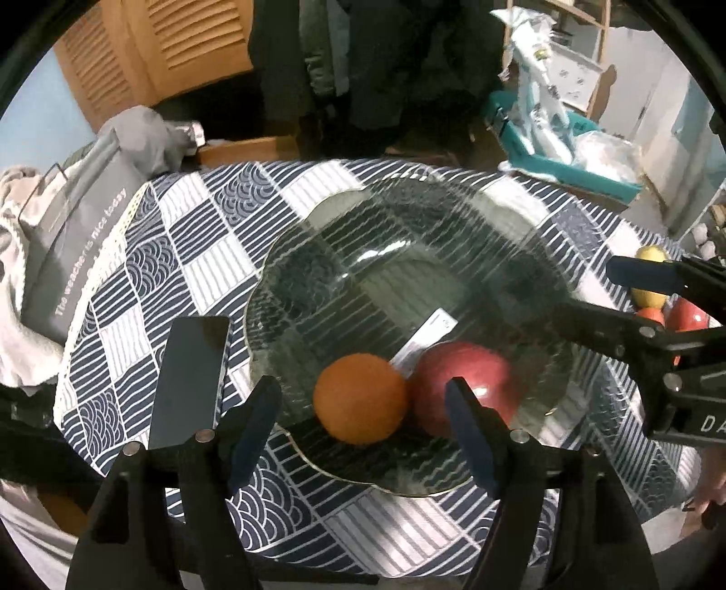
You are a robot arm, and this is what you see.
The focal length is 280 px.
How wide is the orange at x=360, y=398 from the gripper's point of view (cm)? 5.8
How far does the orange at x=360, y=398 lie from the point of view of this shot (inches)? 6.2
